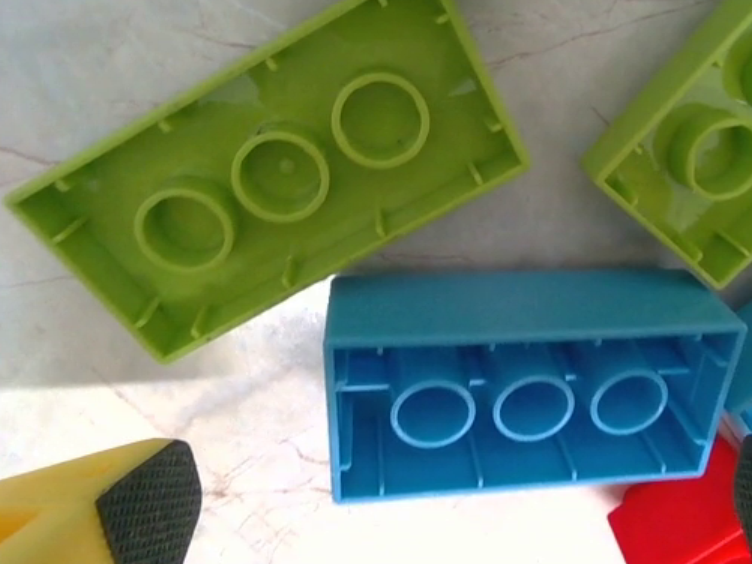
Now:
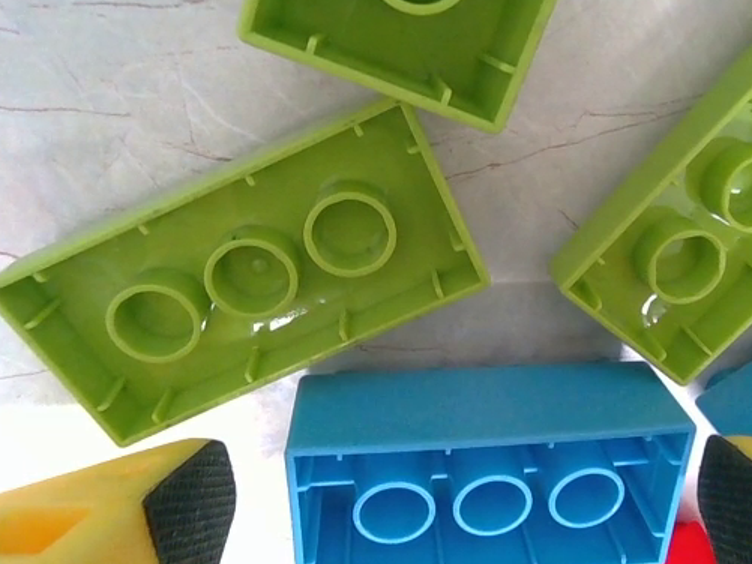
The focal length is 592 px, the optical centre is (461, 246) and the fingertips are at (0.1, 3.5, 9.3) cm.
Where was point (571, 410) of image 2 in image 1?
[613, 308]
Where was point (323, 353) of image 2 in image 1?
[362, 251]
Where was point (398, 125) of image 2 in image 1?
out of view
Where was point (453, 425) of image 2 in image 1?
[495, 320]
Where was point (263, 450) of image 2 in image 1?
[299, 363]
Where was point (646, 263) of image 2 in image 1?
[683, 157]
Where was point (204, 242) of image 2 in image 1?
[229, 138]
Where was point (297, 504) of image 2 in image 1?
[335, 403]
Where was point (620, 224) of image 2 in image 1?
[659, 110]
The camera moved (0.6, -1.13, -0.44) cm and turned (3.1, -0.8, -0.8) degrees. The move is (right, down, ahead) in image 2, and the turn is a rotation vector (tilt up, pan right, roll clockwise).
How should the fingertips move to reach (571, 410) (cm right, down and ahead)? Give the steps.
Same point in image 1: (613, 308)
Lens distortion: small
Without the rotation = (613, 308) rotated by (-3.1, 0.8, 0.8) degrees = (622, 343)
Parallax in y = 343 - 410 = -67 px
Pixels from centre = 343 - 246 = 97 px
Depth = (focal length × move down - pixels from centre × move ahead) / parallax = (592 × (-1.13) - 97 × (-0.44)) / (-67) = (-668.96 - (-42.68)) / (-67) = -626.28 / (-67) = 9.3 cm
Right of the camera = (x - centre x) × depth / focal length = (571 - 461) × 9.3 / 592 = 1.7 cm
Down from the camera = (y - centre y) × depth / focal length = (410 - 246) × 9.3 / 592 = 2.6 cm
Offset = (right, down, depth) - fingertips = (1.7, 2.6, 9.3) - (0.1, 3.5, 9.3) = (1.6, -0.9, 0.0) cm
Between the fingers? yes
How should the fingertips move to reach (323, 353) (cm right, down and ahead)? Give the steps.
Same point in image 1: (362, 251)
Lens distortion: small
Without the rotation = (362, 251) rotated by (-3.1, 0.8, 0.8) degrees = (370, 282)
Parallax in y = 282 - 353 = -71 px
Pixels from centre = 282 - 246 = 36 px
Depth = (focal length × move down - pixels from centre × move ahead) / parallax = (592 × (-1.13) - 36 × (-0.44)) / (-71) = (-668.96 - (-15.84)) / (-71) = -653.12 / (-71) = 9.2 cm
Right of the camera = (x - centre x) × depth / focal length = (323 - 461) × 9.2 / 592 = -2.1 cm
Down from the camera = (y - centre y) × depth / focal length = (353 - 246) × 9.2 / 592 = 1.7 cm
Offset = (right, down, depth) - fingertips = (-2.1, 1.7, 9.2) - (0.1, 3.5, 9.3) = (-2.2, -1.8, -0.1) cm
Between the fingers? maybe
